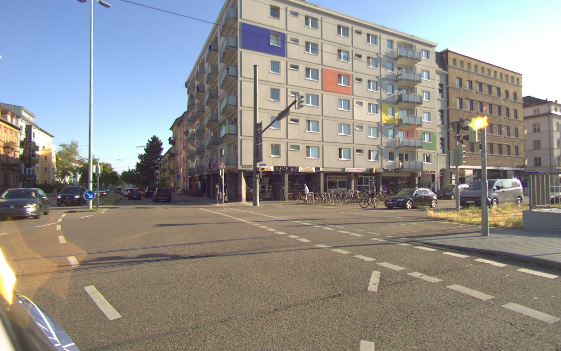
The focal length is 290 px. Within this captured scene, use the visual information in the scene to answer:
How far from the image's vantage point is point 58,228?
10.2 meters

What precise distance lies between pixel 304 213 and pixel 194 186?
1522 inches

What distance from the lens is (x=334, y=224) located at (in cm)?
1097

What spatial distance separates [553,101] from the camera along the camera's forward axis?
187ft

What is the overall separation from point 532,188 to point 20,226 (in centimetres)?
1795

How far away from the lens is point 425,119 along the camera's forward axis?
40326mm

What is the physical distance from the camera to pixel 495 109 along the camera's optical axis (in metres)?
47.7

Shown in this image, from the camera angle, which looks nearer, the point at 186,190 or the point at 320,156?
the point at 320,156

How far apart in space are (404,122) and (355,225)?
30.8 meters

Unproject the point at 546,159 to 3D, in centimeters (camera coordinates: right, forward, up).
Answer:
(5348, 5765, 284)

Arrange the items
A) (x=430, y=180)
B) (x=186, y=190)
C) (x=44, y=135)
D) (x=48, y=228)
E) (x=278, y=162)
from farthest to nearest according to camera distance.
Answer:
(x=44, y=135), (x=186, y=190), (x=430, y=180), (x=278, y=162), (x=48, y=228)

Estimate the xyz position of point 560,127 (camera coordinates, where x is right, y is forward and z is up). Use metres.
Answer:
(56.60, 57.93, 9.13)

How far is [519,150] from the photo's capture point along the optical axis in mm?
50611

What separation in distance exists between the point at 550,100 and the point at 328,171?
5547cm

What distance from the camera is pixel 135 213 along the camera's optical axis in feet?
55.2

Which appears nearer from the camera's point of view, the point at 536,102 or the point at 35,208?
the point at 35,208

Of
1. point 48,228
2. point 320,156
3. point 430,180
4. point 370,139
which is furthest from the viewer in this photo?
point 430,180

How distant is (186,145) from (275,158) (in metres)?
31.0

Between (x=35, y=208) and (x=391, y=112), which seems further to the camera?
(x=391, y=112)

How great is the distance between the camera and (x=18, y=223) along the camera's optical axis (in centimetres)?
1192

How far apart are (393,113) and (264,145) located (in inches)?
737

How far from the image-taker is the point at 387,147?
120 feet

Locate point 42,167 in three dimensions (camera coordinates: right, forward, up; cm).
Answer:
(-5755, 7191, 176)
